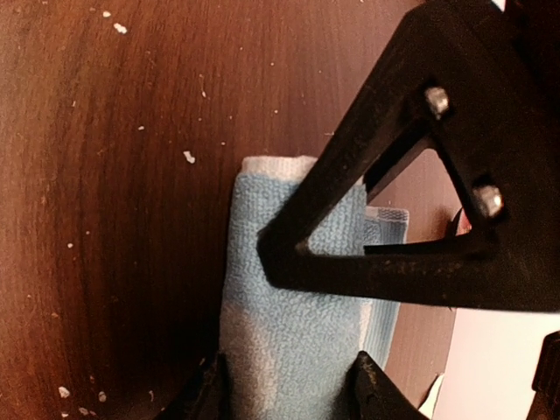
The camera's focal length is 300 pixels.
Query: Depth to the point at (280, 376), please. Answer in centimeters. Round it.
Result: 7 cm or so.
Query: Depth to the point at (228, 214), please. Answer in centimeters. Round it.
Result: 11 cm or so.
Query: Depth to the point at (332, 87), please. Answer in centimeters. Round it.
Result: 16 cm or so.
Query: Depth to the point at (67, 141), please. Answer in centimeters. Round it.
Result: 7 cm or so.
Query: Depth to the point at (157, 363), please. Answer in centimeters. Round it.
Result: 9 cm or so.
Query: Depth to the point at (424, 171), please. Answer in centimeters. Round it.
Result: 28 cm or so.
